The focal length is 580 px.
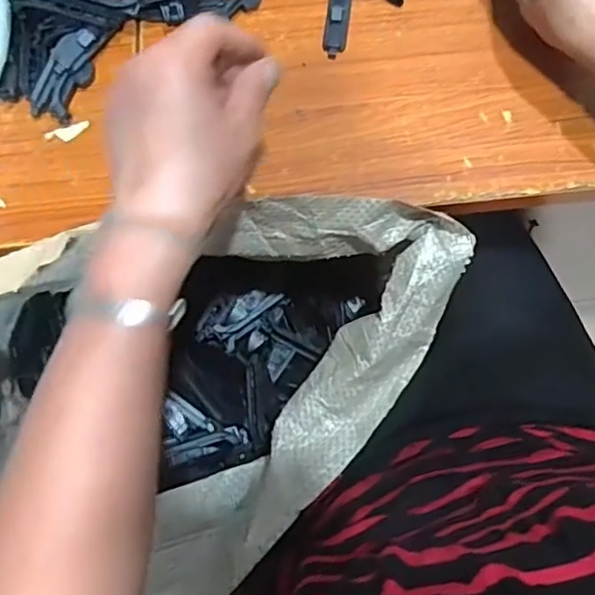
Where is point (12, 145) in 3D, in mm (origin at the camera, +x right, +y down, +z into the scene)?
(-213, -118, 451)

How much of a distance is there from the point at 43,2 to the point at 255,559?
16.24 inches

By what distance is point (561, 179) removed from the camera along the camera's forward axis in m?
0.396

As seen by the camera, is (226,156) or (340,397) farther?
(340,397)

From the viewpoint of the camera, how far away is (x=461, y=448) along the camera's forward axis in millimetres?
424

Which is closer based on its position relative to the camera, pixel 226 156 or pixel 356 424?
pixel 226 156

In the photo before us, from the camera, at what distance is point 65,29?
0.440 m

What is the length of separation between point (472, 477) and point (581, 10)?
302 millimetres

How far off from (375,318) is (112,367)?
0.170m

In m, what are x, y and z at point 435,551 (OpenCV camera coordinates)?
(0.070, 0.122, 0.301)

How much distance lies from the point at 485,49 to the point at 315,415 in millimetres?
301

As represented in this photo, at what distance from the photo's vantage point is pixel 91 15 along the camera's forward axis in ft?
1.406

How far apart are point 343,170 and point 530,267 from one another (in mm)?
220

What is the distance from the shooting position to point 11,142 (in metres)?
0.452

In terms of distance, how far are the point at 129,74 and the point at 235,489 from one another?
0.975ft

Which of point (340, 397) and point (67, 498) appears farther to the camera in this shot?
point (340, 397)

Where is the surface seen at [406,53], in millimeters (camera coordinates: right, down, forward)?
(86, -192, 428)

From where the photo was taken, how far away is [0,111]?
1.492ft

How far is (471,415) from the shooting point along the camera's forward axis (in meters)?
0.467

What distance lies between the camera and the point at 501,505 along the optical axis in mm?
328

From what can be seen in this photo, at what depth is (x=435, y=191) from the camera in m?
0.403
